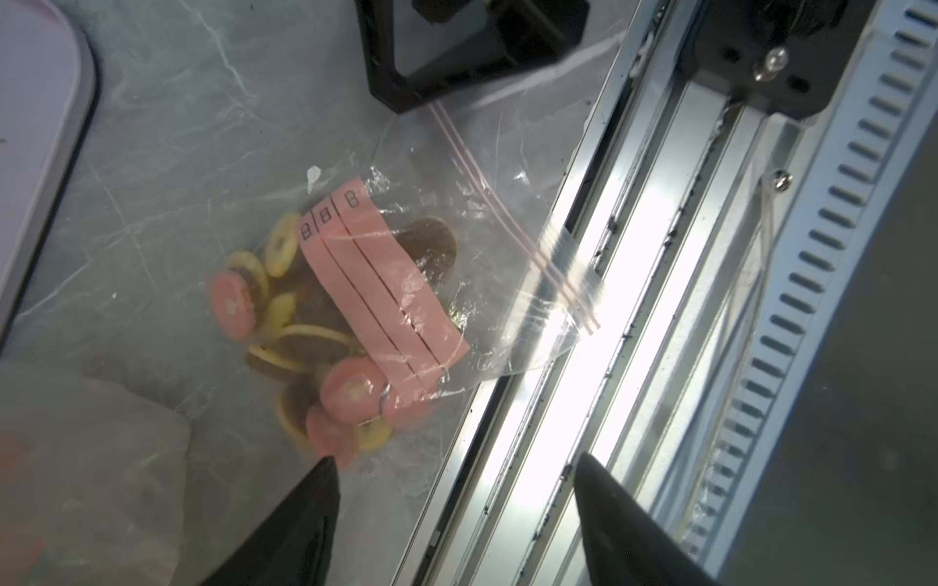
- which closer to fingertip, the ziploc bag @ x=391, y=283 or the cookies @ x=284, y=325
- The ziploc bag
